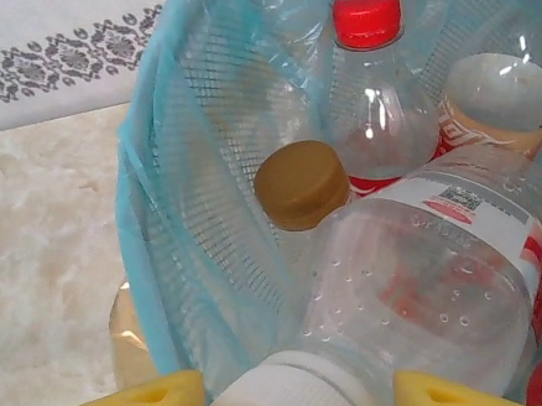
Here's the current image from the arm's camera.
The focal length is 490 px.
Which is closer to the tips of the gripper's fingers, the brown-capped bottle @ (302,186) or the bin @ (155,176)?
A: the bin
B: the brown-capped bottle
A
To get to the red-capped bottle @ (368,95), must the bin @ (155,176) move right or left in the picture?
A: left
B: right
B
Picture-wise, does getting the red-capped bottle @ (368,95) to the brown-capped bottle @ (302,186) require moving it down or up?
A: up
B: down
B
